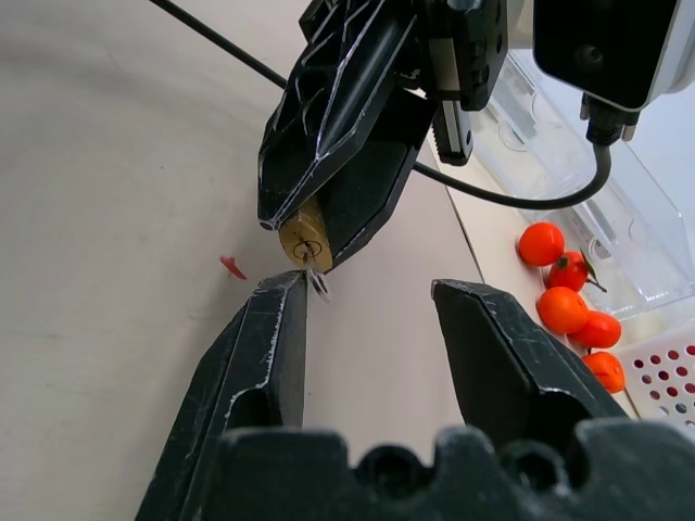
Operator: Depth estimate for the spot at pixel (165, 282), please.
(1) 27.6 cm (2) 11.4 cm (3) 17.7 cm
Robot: (3)
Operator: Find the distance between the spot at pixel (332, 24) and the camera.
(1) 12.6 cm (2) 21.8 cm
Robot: (1)
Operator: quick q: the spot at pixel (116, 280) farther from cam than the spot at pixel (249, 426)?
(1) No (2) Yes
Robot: (2)
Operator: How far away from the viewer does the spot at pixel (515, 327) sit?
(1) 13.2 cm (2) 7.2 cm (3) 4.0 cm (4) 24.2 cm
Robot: (2)
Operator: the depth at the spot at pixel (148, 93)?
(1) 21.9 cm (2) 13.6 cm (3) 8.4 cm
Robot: (1)
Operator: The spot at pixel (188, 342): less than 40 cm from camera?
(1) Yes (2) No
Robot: (1)
